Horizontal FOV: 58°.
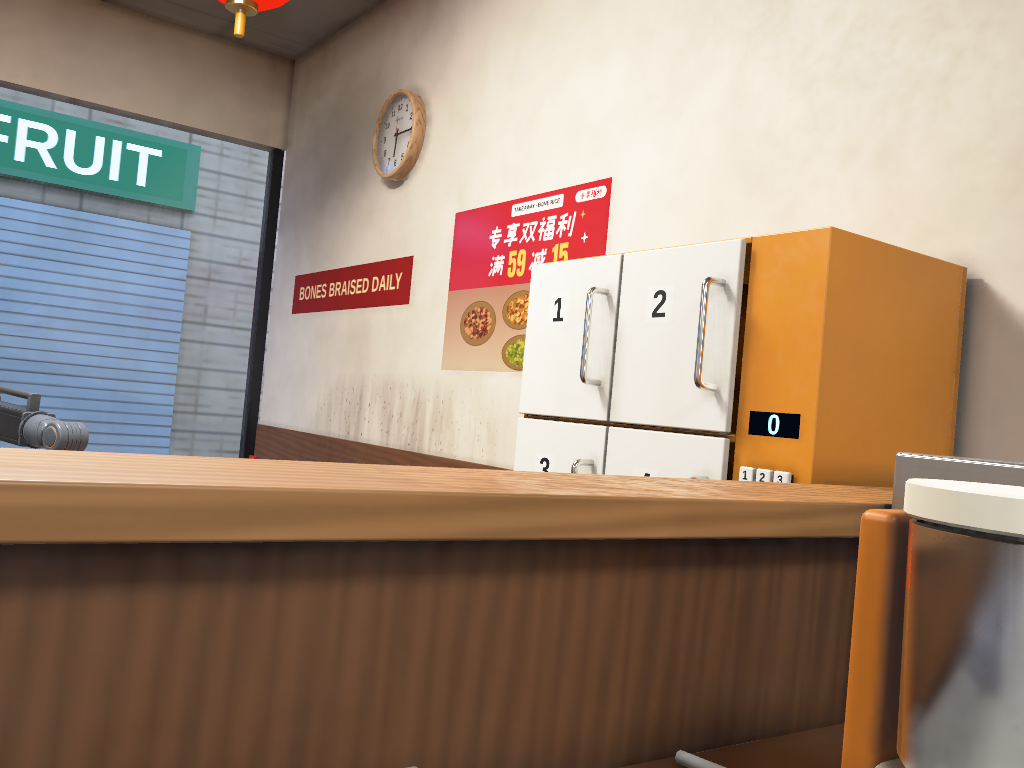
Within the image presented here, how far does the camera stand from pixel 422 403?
2.899 m

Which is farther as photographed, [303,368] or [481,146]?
[303,368]

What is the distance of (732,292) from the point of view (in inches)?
55.02

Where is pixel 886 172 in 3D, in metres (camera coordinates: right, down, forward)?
(0.660, -0.373, 1.640)

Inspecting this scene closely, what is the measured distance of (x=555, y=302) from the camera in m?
1.751

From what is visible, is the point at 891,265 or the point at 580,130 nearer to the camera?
the point at 891,265

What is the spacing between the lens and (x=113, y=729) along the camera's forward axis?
566 millimetres

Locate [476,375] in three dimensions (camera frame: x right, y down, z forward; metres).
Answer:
(-0.102, -0.024, 2.662)

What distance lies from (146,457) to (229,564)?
0.160 meters

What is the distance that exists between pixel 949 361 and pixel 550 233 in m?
1.187

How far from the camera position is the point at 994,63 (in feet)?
4.915

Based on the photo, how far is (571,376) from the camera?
1.693 meters

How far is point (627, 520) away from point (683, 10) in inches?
65.87

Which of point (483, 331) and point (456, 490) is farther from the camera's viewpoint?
point (483, 331)

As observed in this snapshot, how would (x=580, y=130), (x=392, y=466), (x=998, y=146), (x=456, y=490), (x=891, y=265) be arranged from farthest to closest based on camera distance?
(x=580, y=130) > (x=998, y=146) > (x=891, y=265) > (x=392, y=466) > (x=456, y=490)

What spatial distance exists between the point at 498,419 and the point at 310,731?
1.919 meters

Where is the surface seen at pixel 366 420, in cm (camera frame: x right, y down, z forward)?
(-50.1, 12.6, 320.2)

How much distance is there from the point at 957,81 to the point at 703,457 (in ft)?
2.536

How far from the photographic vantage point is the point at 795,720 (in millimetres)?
944

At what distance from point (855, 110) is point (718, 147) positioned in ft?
1.085

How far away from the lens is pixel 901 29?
164.2 centimetres

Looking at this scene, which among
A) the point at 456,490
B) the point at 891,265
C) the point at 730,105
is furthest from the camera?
the point at 730,105

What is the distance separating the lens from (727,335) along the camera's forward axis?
1398 millimetres
